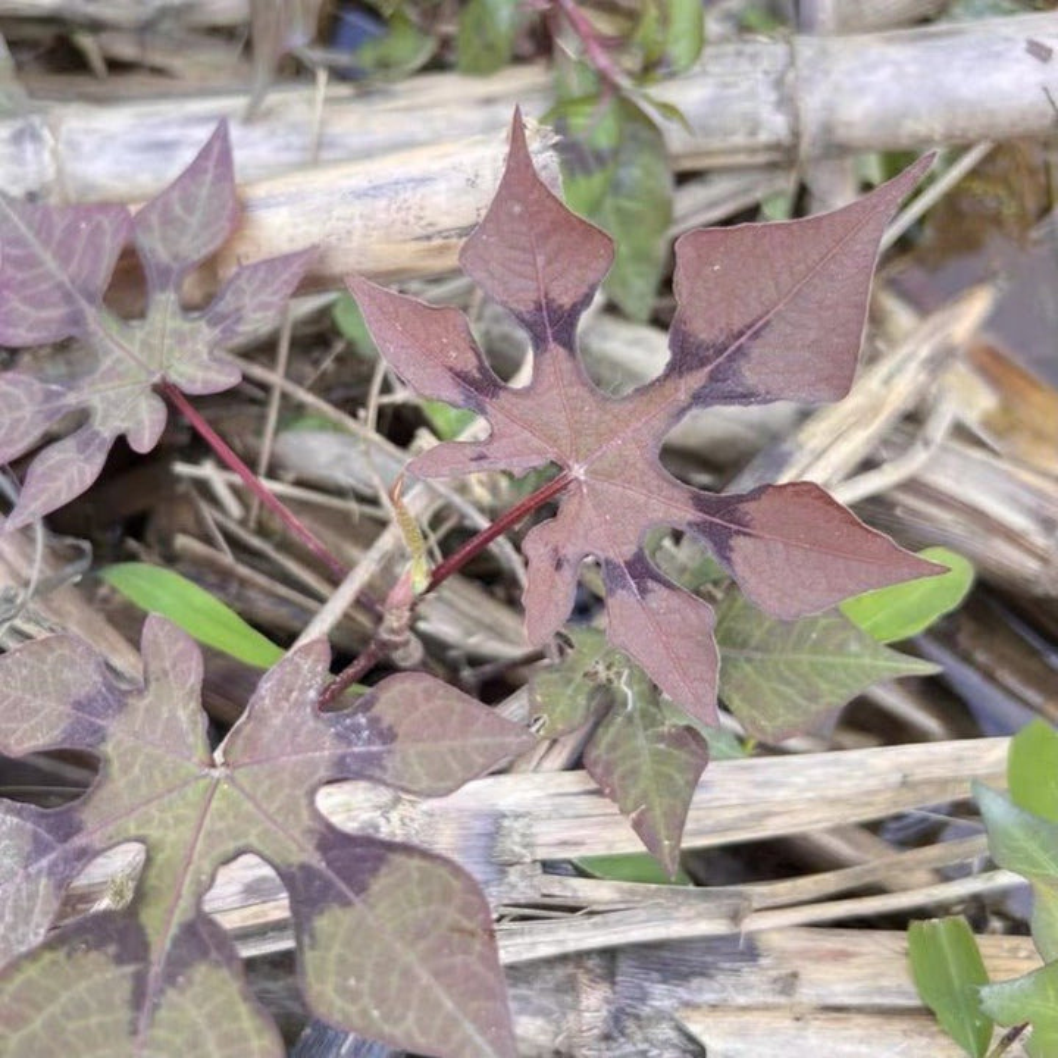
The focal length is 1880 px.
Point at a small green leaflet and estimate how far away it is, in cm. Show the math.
Pixel: (798, 667)
Edge pixels: (722, 664), (933, 670)
Size in the image = √((933 - 722)² + (670 - 664)²) = 211 px
Actual size ≈ 3.2 cm
Distance from the camera = focal length · actual size / size in the image = 1880 · 3.2 / 211 = 28.5 cm
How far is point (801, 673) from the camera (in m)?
0.285
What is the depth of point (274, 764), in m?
0.253
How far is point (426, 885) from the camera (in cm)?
24.2
